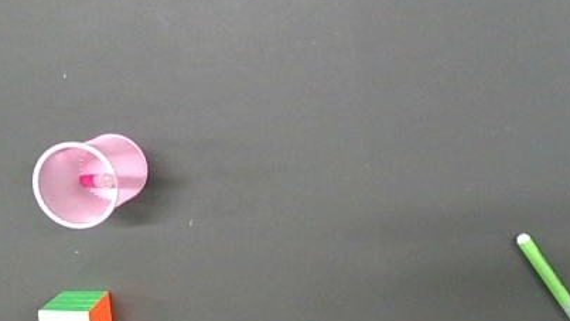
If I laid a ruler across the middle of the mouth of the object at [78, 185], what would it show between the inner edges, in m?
0.08

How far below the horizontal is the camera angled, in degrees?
78

